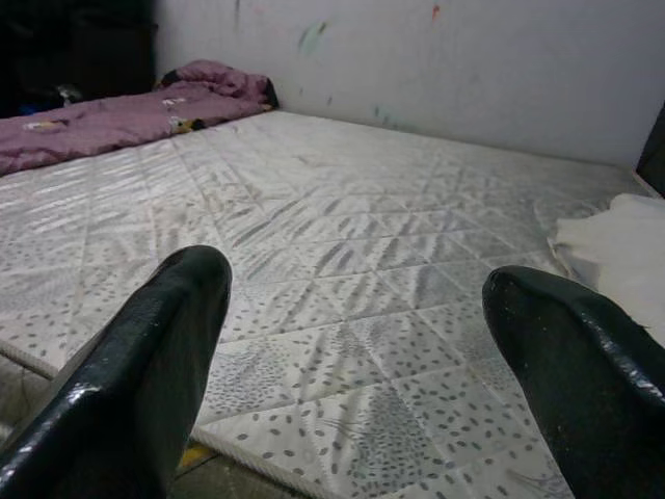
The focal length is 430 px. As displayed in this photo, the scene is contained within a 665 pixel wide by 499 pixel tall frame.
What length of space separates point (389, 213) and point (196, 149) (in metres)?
0.571

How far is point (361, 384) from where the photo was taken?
1.385 feet

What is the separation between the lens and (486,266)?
0.671m

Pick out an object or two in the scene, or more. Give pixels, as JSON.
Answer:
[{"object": "purple blanket", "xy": [95, 115]}]

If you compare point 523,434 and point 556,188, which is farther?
point 556,188

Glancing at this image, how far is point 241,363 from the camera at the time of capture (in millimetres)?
433

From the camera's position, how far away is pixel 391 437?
0.372m

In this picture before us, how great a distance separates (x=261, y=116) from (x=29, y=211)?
94.1cm

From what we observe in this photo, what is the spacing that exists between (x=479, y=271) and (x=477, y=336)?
0.169 metres

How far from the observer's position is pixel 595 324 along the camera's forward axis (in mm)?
67

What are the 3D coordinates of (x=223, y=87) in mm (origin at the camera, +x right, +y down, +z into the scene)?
(-419, -619, 1607)

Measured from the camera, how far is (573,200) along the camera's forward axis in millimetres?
1012

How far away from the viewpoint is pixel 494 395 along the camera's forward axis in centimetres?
42.8

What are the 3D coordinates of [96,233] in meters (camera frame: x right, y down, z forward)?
(-0.369, -0.025, 0.653)

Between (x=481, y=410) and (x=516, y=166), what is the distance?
3.287ft

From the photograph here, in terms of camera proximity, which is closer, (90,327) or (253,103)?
(90,327)

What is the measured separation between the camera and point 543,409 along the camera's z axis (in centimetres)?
8.0
